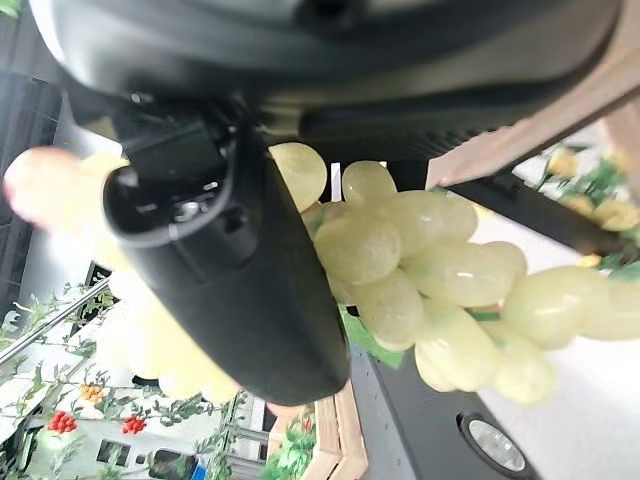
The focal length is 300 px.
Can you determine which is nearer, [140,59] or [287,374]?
[140,59]

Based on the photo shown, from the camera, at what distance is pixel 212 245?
0.045 metres

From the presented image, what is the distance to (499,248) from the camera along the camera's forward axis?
0.093 meters

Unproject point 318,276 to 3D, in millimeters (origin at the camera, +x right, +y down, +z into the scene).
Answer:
(0, 6, 65)

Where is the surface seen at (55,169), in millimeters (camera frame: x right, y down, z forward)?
(-78, -23, 88)

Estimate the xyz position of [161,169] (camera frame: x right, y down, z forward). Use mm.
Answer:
(-26, -13, 50)

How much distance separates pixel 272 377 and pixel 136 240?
38 millimetres

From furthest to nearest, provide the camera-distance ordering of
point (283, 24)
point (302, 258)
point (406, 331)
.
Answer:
point (406, 331), point (302, 258), point (283, 24)

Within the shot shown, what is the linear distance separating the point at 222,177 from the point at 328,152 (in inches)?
2.12

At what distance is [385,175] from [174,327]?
0.272ft

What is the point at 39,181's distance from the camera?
85 mm

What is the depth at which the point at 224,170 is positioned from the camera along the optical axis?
1.95 inches

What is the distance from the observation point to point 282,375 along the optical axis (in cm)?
6.3

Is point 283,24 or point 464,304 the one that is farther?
point 464,304

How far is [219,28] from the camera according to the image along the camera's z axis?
0.037 m

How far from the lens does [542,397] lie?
0.086m

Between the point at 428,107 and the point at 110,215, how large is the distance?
2.11 inches

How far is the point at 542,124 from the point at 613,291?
9.4cm

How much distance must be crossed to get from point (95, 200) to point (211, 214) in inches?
2.28

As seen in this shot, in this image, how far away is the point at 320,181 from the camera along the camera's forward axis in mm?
96

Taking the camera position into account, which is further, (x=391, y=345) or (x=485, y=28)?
(x=391, y=345)

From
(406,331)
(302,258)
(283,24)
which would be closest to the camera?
(283,24)

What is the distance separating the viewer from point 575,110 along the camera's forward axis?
0.125 meters
